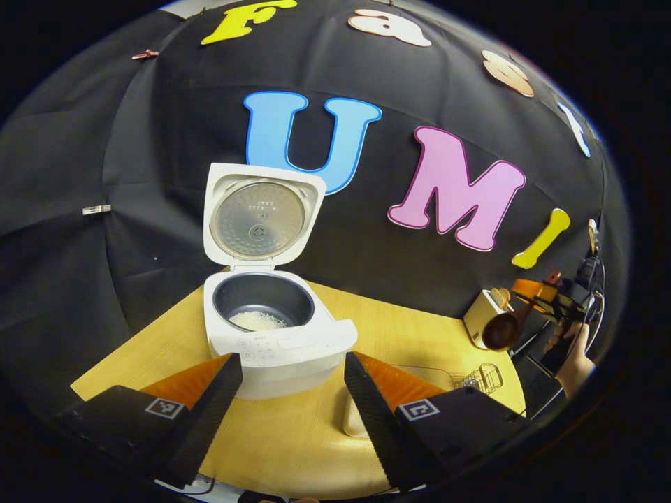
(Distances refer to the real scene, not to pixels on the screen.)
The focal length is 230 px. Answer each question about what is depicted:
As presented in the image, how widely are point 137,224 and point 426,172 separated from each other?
88.7 centimetres

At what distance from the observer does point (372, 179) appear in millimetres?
520

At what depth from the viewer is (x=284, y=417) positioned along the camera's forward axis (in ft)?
0.942

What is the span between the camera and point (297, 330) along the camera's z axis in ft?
0.984

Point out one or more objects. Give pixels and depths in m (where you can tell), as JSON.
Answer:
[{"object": "little rice", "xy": [257, 321], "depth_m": 0.473}, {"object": "brown wooden spoon", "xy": [502, 329]}, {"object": "white rice cooker", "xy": [281, 350], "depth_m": 0.258}, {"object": "wire chopstick holder", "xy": [481, 377]}]

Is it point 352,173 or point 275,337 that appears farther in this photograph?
point 352,173

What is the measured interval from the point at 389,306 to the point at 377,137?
613 mm

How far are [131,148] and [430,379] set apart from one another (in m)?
1.177

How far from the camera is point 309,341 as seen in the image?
11.34 inches

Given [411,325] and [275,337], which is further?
[411,325]

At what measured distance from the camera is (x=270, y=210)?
17.08 inches

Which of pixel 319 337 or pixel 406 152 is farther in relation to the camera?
pixel 406 152

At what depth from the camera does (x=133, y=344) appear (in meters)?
0.292

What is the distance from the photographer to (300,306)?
475 millimetres

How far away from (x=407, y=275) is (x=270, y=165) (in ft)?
1.760

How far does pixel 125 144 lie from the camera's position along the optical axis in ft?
1.269

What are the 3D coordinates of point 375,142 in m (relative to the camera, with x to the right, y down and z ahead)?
(0.105, -0.288, 0.468)

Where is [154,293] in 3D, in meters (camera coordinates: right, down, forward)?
(-0.692, 0.181, 0.643)
